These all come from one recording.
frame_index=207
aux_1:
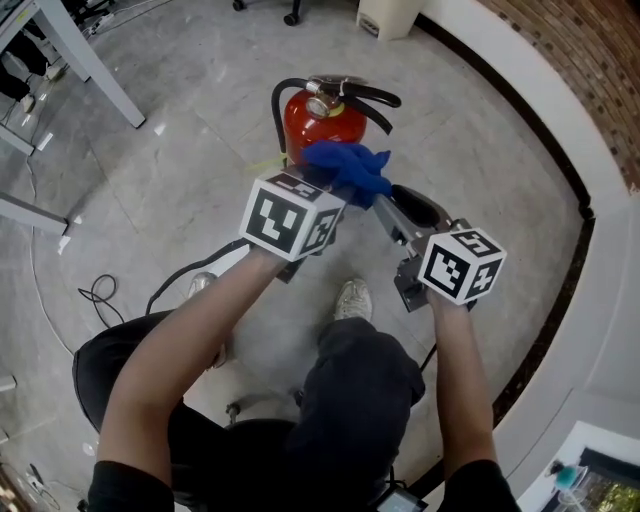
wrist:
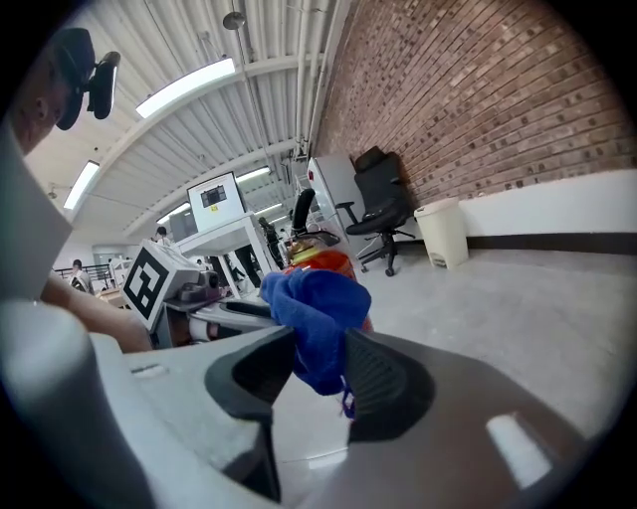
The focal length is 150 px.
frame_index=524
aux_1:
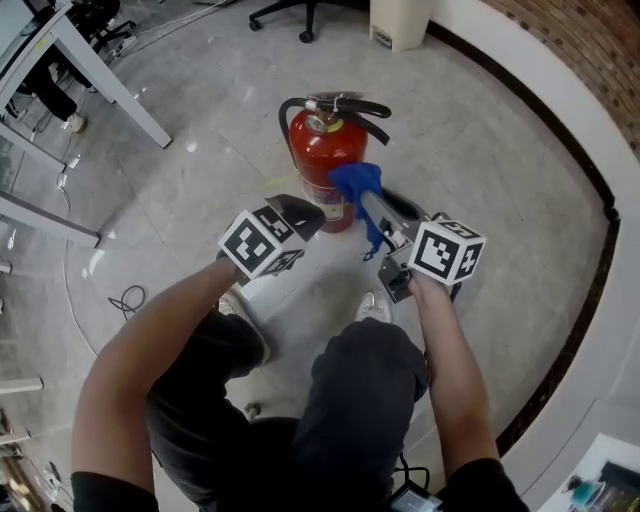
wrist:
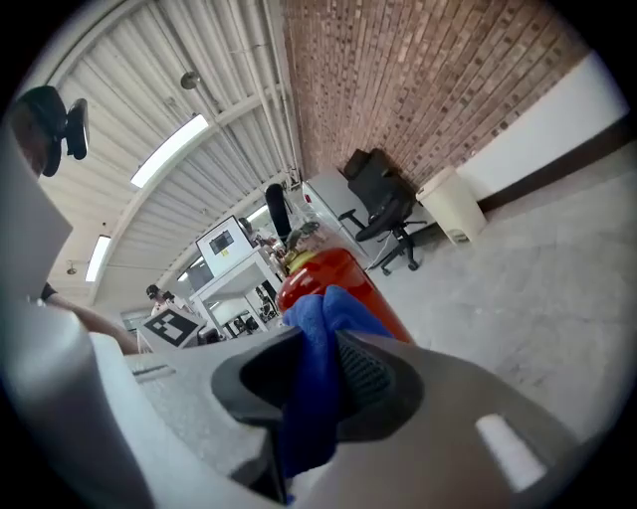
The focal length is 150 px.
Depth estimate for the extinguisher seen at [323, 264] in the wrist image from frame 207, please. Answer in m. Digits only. 0.20
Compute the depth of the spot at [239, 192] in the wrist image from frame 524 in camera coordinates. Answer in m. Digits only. 3.01
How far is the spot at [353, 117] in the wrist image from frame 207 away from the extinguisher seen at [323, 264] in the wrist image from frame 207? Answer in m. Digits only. 2.16
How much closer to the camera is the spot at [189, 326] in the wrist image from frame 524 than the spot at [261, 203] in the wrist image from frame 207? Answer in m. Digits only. 3.82
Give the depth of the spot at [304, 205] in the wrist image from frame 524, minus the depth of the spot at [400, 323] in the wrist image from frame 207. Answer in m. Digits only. 2.77
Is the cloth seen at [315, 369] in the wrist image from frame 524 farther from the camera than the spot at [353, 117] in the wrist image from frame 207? No
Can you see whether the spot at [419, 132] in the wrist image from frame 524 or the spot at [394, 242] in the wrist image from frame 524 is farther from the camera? spot at [394, 242] in the wrist image from frame 524
